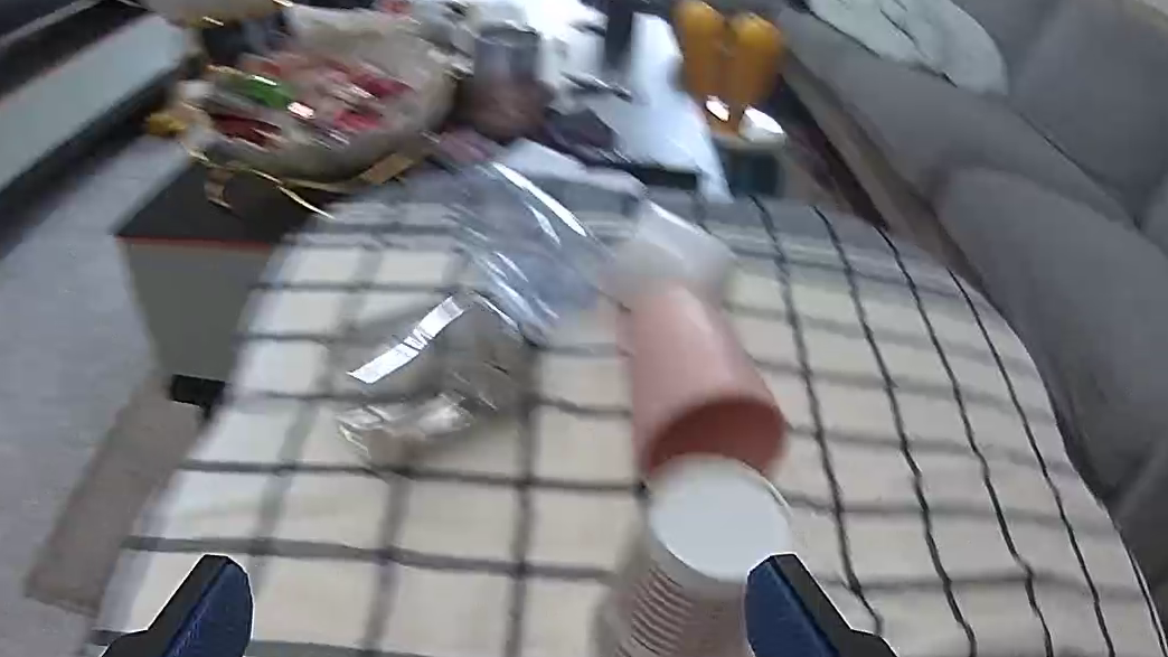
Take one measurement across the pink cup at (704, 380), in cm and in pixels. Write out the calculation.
Physical size ≈ 6.4 cm
Opposite edges: (630, 390), (758, 373)
Size in pixels = √((758 - 630)² + (390 - 373)²) = 129 px
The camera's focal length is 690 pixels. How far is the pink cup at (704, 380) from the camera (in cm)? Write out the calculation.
Distance = focal length × physical size / size in pixels = 690 × 6.4 / 129 = 34.2 cm
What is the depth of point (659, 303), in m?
0.37
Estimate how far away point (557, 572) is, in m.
0.31
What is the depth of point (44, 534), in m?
0.83
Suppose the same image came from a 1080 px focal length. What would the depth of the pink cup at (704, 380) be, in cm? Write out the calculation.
Distance = focal length × physical size / size in pixels = 1080 × 6.4 / 129 = 53.6 cm
